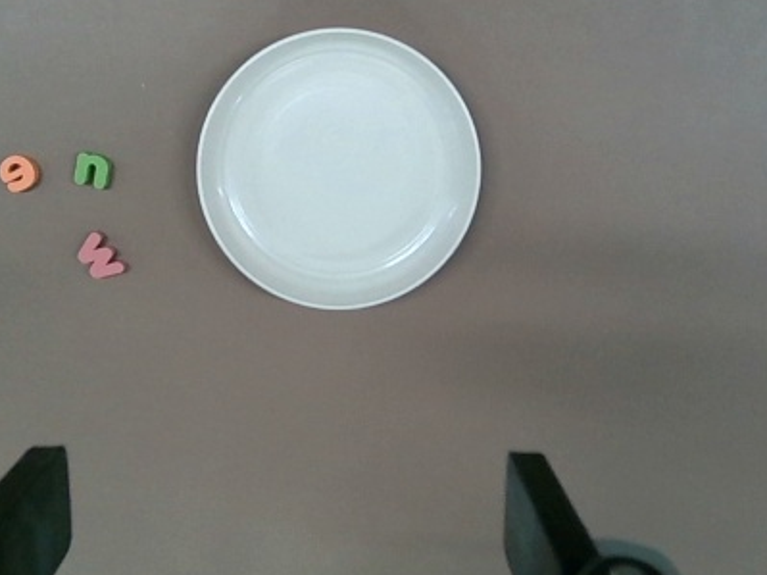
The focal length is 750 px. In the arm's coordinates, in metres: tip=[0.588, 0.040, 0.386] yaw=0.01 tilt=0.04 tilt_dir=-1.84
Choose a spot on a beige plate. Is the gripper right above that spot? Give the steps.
Beige plate: pixel (339, 170)
Spot straight below the gripper: (328, 198)
Offset right in the picture ≈ 0.008 m
Offset up in the picture ≈ 0.020 m
Picture right, in the arm's axes = (cos(yaw), sin(yaw)) = (cos(0.01), sin(0.01)) = (1.000, 0.010)
Picture up, in the arm's axes = (-sin(yaw), cos(yaw)) = (-0.010, 1.000)
Move = offset right * picture right + offset up * picture up = 0.008 * (1.000, 0.010) + 0.020 * (-0.010, 1.000) = (0.008, 0.020) m
Target = tip + move = (0.588, 0.040) + (0.008, 0.020) = (0.596, 0.060) m
Distance to move = sqrt(0.008^2 + 0.020^2) = 0.022 m
Lined up (within 0.02 m)? 0.022 >= 0.02, so no
